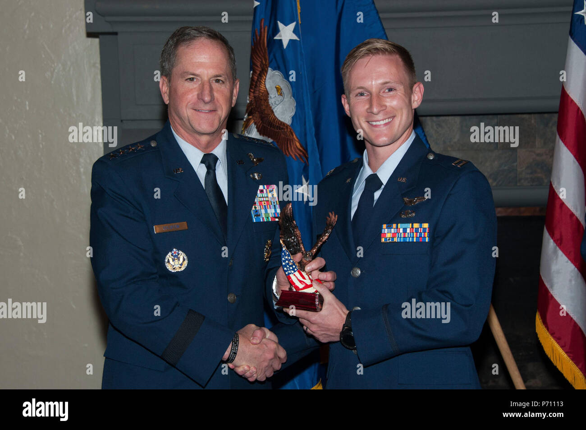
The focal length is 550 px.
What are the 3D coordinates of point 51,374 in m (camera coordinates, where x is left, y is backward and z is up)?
(1.64, -3.71, -1.08)

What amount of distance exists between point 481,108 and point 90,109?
8.32ft

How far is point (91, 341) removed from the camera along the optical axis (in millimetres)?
3723

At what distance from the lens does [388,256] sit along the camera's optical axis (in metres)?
1.76

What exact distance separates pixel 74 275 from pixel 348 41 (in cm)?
236

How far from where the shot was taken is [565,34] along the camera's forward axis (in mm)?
3398

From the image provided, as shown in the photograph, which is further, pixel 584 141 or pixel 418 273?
pixel 584 141

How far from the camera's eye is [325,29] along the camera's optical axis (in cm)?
278

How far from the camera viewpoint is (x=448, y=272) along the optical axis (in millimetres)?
1649

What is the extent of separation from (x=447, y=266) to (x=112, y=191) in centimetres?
110

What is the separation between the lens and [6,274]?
364 centimetres

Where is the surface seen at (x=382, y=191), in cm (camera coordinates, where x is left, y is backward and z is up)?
(-30, -183, 8)

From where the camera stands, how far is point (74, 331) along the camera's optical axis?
3715 millimetres

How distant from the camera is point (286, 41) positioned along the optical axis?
9.04ft

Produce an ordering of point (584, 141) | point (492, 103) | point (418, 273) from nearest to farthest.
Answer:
point (418, 273)
point (584, 141)
point (492, 103)

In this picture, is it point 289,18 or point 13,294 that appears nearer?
point 289,18

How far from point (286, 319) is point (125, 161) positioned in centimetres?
82

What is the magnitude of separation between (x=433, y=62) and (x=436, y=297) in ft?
7.26

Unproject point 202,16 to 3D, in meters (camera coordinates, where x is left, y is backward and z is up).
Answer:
(0.58, -3.47, 1.26)

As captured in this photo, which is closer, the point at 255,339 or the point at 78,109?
the point at 255,339

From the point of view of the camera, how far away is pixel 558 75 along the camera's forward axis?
3424 mm

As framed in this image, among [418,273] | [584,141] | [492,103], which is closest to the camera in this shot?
[418,273]

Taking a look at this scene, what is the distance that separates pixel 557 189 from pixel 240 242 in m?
1.61
